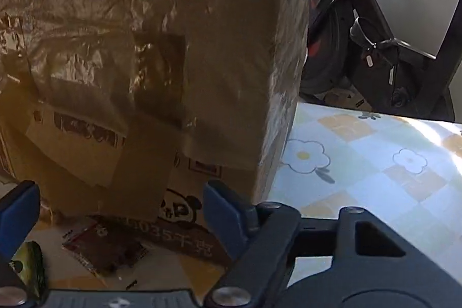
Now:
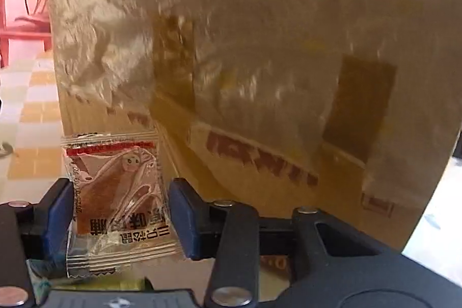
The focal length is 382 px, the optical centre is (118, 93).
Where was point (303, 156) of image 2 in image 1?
[125, 127]
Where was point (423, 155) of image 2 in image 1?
[233, 114]
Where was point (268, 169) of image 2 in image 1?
[105, 141]
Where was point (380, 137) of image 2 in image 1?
[186, 101]
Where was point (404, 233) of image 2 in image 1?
[241, 190]
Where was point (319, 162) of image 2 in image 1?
[141, 129]
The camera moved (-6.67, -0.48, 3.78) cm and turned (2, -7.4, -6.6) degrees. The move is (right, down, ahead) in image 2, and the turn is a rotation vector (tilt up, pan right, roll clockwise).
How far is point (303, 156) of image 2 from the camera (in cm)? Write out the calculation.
Match in image 1: (125, 127)
Lens distortion: too large to triangulate
Depth by eye ≈ 18.3 cm
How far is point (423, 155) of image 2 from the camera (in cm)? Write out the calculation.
Match in image 1: (233, 114)
Lens distortion: too large to triangulate
Depth by eye ≈ 13.6 cm
